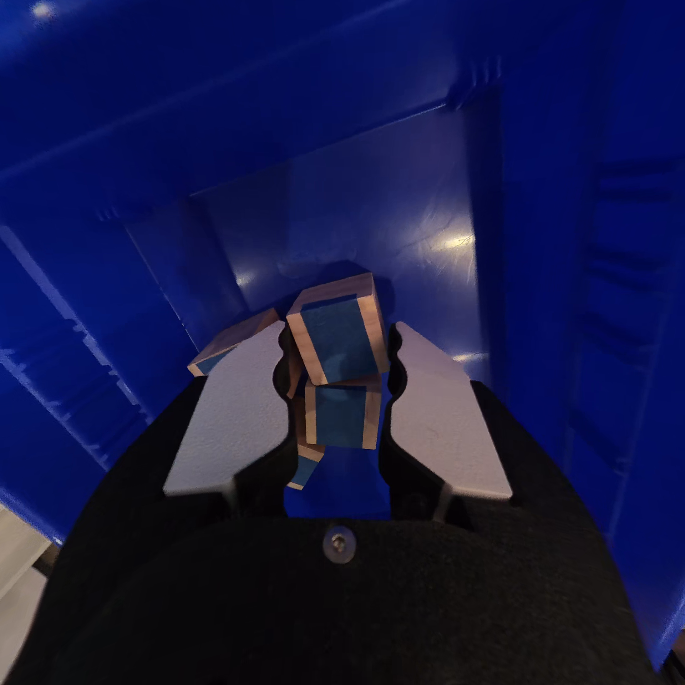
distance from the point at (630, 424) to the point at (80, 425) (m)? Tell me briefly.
Close to 0.203 m.

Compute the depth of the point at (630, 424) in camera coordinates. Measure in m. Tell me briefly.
0.096 m from the camera.

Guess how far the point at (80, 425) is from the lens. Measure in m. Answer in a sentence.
That's 0.116 m.

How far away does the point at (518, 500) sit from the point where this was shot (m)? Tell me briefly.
0.061 m.

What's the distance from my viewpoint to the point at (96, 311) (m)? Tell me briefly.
Depth: 0.128 m.

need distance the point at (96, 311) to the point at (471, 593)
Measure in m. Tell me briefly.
0.163 m

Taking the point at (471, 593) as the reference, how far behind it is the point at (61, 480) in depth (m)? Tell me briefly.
Close to 0.064 m.

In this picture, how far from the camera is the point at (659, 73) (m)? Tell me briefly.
Roughly 0.062 m from the viewpoint.

